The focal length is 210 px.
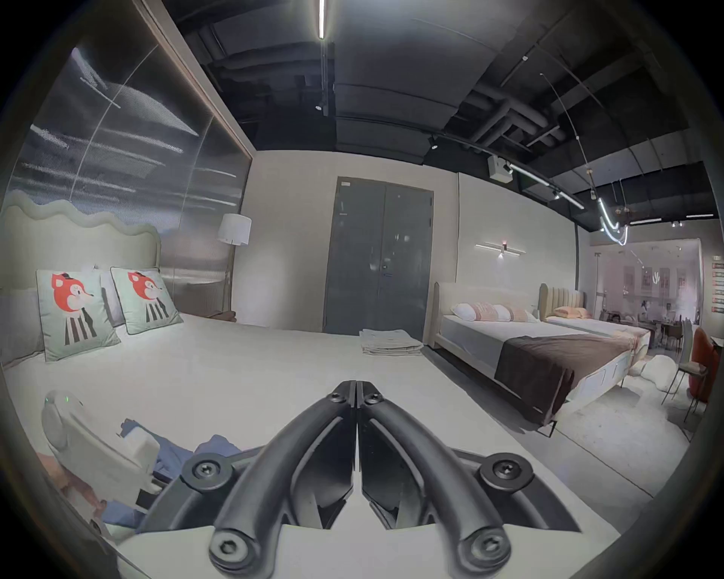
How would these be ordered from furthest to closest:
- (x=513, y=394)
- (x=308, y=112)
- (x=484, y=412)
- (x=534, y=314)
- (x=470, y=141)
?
(x=534, y=314) > (x=308, y=112) > (x=470, y=141) > (x=513, y=394) > (x=484, y=412)

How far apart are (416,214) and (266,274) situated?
90.45 inches

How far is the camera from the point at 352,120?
2058 mm

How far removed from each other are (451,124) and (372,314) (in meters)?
3.40

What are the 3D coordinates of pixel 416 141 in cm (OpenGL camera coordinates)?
(72.7, 198.4, -234.0)

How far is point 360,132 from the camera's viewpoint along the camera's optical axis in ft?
7.58

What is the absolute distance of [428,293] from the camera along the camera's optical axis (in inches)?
117.48

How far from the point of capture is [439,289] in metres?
2.81

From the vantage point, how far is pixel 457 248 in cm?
298.8

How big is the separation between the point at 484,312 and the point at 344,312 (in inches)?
73.00

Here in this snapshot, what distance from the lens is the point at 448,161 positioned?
2.96m

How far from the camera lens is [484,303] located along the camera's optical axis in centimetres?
261.0

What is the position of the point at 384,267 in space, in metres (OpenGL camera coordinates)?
(0.301, 0.315, -2.910)

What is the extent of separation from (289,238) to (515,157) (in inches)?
175.13

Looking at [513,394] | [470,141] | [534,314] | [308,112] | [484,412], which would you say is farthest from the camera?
[534,314]

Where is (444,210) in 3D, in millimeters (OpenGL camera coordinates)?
(1258, 1217, -2963)

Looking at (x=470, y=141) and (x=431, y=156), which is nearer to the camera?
(x=470, y=141)

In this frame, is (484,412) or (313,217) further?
(313,217)

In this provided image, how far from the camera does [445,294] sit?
2.79m

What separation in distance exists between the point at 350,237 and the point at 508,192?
3045 millimetres

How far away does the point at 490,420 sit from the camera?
453mm

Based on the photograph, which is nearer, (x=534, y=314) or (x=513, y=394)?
(x=513, y=394)

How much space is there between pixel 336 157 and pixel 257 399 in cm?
322.8
